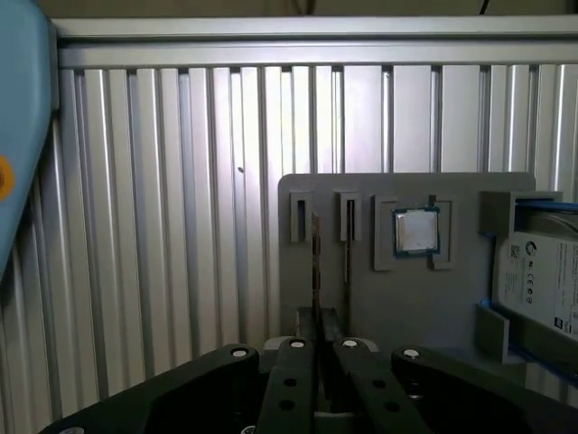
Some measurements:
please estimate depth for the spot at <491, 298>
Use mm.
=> 283
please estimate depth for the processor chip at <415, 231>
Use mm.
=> 270
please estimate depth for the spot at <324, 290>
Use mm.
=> 285
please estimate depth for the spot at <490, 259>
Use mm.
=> 285
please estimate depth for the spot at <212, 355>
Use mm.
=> 105
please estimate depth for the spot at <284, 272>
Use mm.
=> 284
